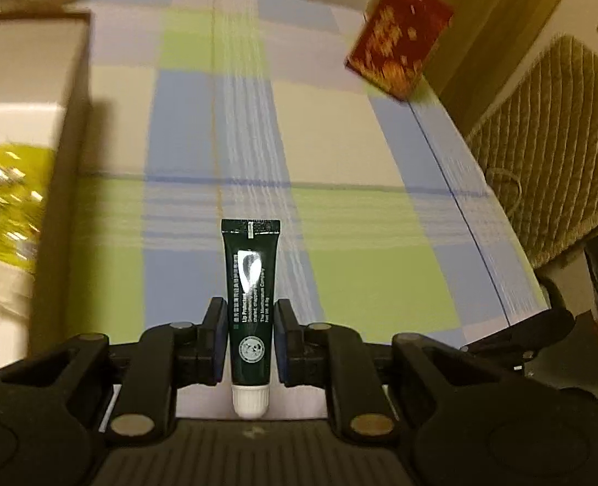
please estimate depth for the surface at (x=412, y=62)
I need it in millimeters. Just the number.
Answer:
519
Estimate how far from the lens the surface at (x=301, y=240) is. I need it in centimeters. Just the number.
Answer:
38.2
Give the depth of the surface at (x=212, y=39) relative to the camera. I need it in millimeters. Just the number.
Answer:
516
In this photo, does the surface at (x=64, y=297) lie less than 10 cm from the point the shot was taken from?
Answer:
No.
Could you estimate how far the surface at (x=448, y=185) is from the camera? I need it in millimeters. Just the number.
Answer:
507
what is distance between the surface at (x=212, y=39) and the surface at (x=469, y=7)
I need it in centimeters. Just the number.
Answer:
60.2
